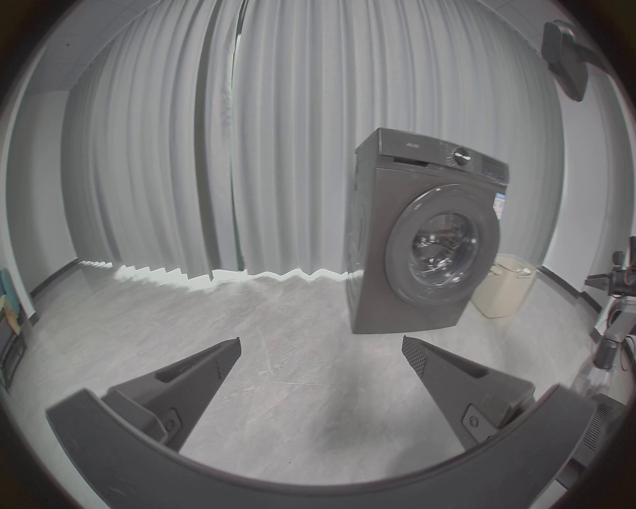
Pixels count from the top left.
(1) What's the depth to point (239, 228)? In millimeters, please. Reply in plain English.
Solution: The camera is 1076 millimetres from point (239, 228).
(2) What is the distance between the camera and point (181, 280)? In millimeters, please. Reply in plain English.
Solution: Somewhere near 1146 millimetres.
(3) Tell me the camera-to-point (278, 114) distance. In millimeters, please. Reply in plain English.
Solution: Its depth is about 811 millimetres.
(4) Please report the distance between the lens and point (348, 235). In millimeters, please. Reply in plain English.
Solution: Close to 1105 millimetres.
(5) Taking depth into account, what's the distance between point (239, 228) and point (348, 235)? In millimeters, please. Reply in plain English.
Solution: My estimate is 720 millimetres.
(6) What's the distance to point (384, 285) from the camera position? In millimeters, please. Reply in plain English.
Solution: Estimated at 632 millimetres.
